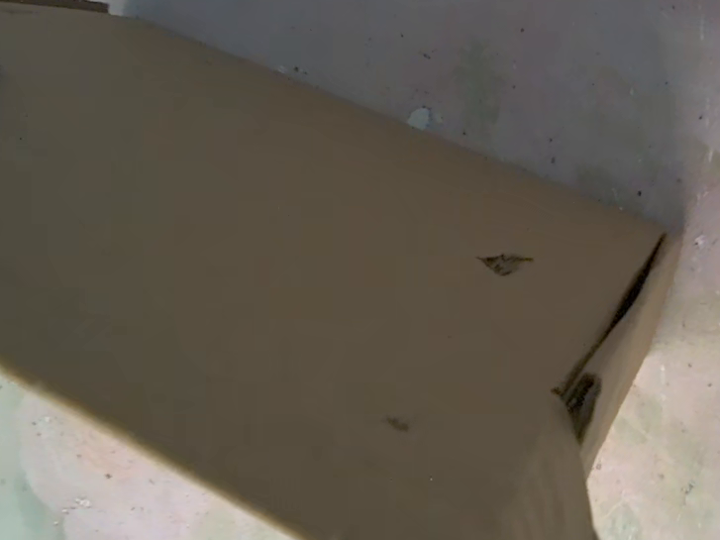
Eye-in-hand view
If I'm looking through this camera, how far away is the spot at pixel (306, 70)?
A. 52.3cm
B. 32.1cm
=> B. 32.1cm
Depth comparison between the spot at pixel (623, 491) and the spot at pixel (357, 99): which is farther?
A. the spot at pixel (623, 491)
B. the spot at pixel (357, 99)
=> B. the spot at pixel (357, 99)
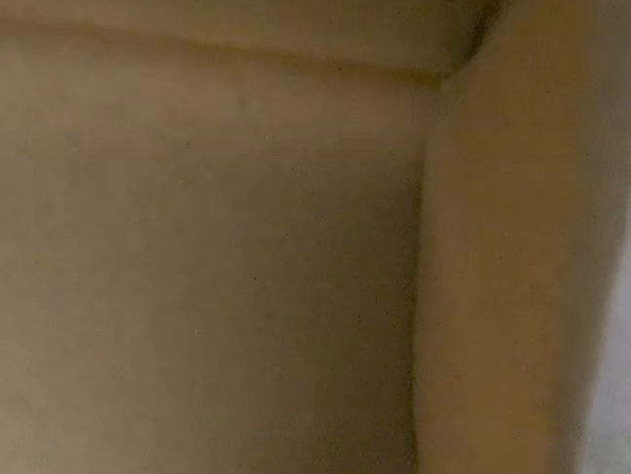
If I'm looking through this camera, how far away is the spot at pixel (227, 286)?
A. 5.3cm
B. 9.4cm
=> B. 9.4cm
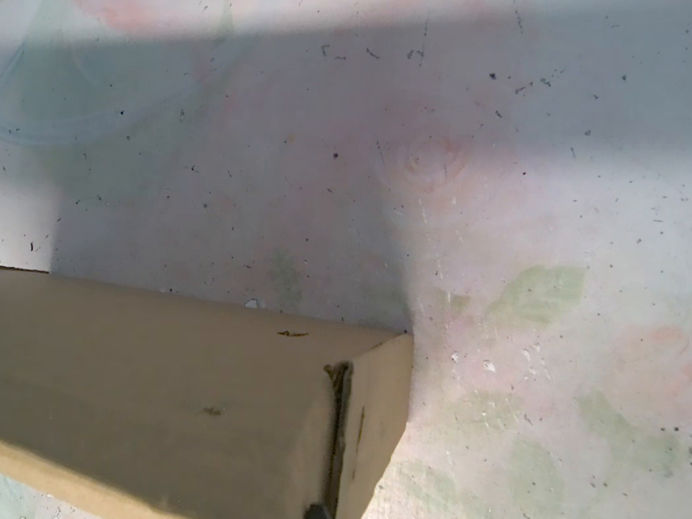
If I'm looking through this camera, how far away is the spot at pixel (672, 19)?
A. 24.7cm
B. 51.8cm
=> A. 24.7cm
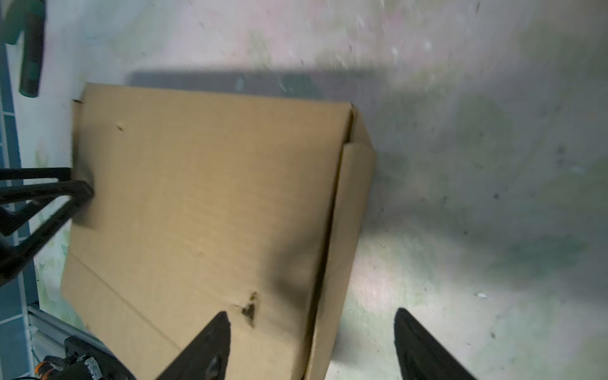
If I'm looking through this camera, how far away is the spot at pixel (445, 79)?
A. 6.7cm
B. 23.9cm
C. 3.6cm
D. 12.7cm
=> D. 12.7cm
